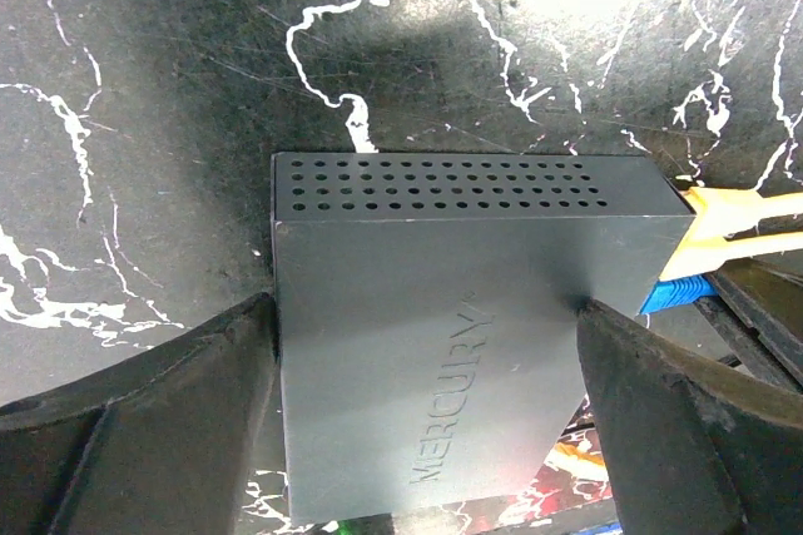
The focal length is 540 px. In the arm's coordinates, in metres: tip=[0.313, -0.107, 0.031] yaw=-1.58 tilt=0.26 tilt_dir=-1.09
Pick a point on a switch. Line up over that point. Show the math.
Switch: at (442, 259)
Where the gripper would land: (428, 303)
Offset right in the picture: about 0.001 m
Offset up in the picture: about 0.028 m
Picture right, in the arm's axes = (cos(yaw), sin(yaw)) = (cos(-1.58), sin(-1.58)) = (-0.009, -1.000)
Picture up, in the arm's axes = (-sin(yaw), cos(yaw)) = (1.000, -0.009)
Move = offset right * picture right + offset up * picture up = 0.001 * (-0.009, -1.000) + 0.028 * (1.000, -0.009) = (0.028, -0.001) m
Goal = tip + move = (0.313, -0.107) + (0.028, -0.001) = (0.341, -0.108) m
Distance to move = sqrt(0.028^2 + (-0.001)^2) = 0.028 m
Lined up before the move (within 0.02 m)? 0.028 >= 0.02, so no
